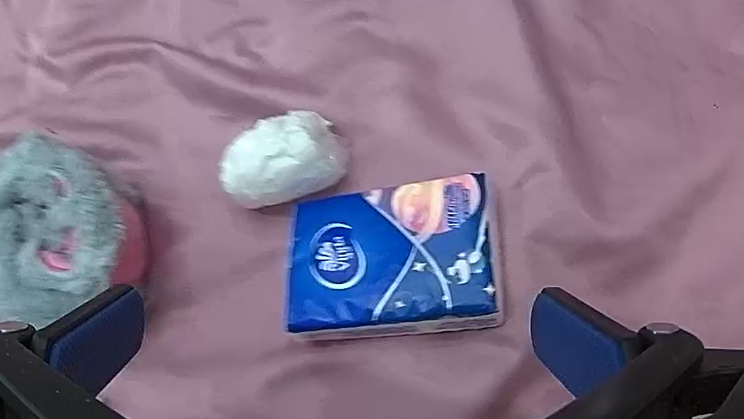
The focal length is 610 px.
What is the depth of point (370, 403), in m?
0.194
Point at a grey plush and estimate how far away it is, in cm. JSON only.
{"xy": [50, 222], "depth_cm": 21.9}
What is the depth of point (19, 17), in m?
0.377
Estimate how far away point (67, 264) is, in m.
0.211
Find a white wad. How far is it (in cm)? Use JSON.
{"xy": [282, 159], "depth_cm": 21.4}
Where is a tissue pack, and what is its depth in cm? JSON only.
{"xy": [396, 250], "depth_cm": 19.6}
